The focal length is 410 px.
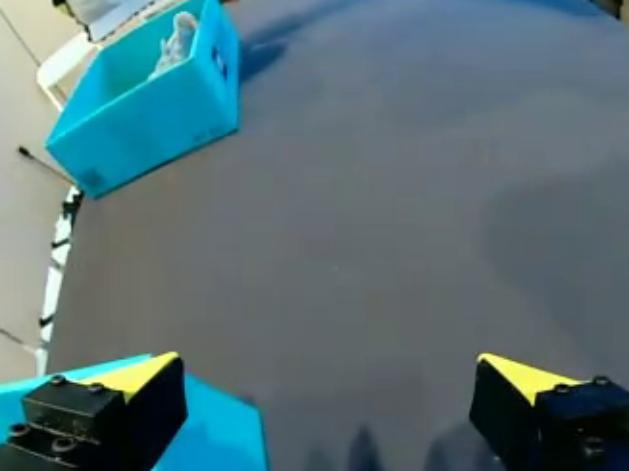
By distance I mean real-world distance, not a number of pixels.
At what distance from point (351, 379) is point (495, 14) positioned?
23.58 inches

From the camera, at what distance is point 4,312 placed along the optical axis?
1366 mm

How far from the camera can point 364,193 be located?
0.436m

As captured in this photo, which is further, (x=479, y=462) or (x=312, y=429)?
(x=312, y=429)

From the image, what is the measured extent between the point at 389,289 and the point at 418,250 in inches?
1.83

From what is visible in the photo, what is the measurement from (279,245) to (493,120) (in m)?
0.284

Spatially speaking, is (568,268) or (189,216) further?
(189,216)

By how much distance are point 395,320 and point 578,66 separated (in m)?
0.419

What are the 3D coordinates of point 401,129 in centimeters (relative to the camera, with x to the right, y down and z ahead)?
(10.4, -12.7, 47.3)

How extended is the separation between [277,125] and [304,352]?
33.9 centimetres

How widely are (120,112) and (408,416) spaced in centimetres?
53.2

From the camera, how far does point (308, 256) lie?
0.415 metres

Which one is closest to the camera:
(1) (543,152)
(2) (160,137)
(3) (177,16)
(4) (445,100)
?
(1) (543,152)

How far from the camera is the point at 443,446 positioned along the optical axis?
10.51 inches

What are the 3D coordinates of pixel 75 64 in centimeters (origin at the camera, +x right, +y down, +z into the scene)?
(-146.5, -100.7, 200.9)

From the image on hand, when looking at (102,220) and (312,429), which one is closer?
(312,429)

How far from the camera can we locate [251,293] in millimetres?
414

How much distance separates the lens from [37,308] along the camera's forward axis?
1.598 meters

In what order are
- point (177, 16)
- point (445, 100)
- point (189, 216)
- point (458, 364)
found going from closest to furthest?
point (458, 364) < point (445, 100) < point (189, 216) < point (177, 16)

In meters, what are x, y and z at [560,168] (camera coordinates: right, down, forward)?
(0.253, -0.066, 0.361)

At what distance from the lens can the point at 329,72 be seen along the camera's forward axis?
23.74 inches

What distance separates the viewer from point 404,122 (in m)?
0.479

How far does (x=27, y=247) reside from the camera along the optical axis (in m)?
1.672
